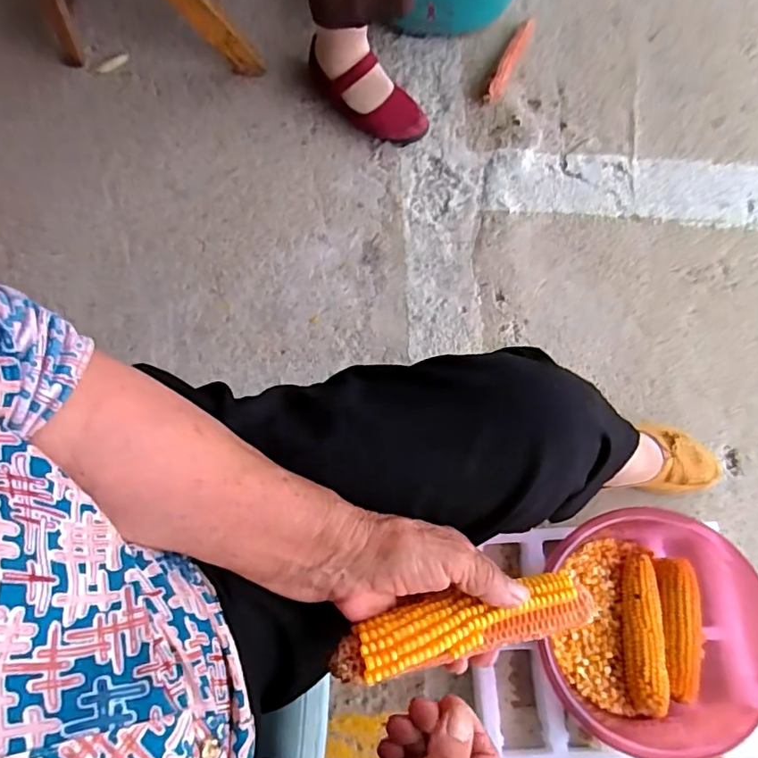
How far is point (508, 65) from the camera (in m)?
0.91
